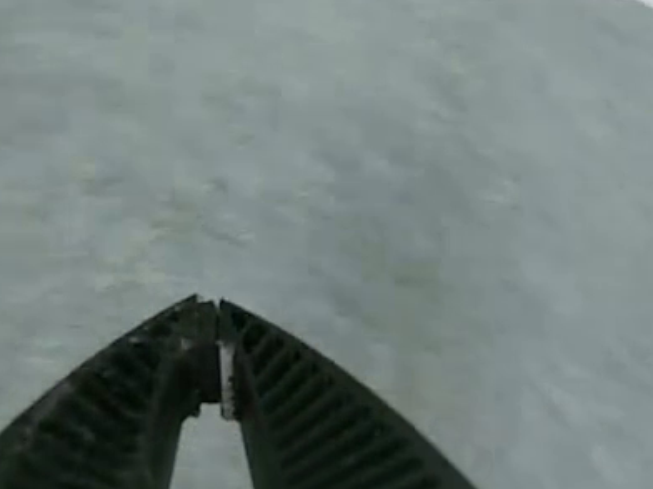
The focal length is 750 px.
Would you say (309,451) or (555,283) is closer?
(309,451)

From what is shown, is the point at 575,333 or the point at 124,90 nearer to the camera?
the point at 124,90

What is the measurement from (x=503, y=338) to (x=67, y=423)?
27.1 cm

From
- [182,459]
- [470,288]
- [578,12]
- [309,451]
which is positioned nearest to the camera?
[309,451]

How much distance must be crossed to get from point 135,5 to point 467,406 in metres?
0.218

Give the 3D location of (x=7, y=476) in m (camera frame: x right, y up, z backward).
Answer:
(-0.038, -0.028, -0.089)

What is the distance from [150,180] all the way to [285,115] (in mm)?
68

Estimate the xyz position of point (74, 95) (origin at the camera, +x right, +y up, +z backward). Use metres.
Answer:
(-0.097, 0.057, -0.284)

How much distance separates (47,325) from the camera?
0.865ft

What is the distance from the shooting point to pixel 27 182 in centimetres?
27.0

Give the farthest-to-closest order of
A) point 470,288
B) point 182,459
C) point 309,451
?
point 470,288 → point 182,459 → point 309,451

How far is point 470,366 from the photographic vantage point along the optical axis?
335 millimetres

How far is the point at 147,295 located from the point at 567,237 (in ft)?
0.674

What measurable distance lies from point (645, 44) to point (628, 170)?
0.268 ft

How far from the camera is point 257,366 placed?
118 millimetres

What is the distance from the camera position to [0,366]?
0.254 meters

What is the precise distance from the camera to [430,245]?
33.8cm

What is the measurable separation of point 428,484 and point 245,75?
0.824ft

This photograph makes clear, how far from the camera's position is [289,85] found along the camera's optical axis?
0.326m

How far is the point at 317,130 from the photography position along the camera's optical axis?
0.328 m

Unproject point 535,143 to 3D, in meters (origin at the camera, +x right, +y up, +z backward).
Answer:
(0.101, 0.049, -0.376)

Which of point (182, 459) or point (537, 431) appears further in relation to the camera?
point (537, 431)

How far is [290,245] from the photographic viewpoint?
0.312m
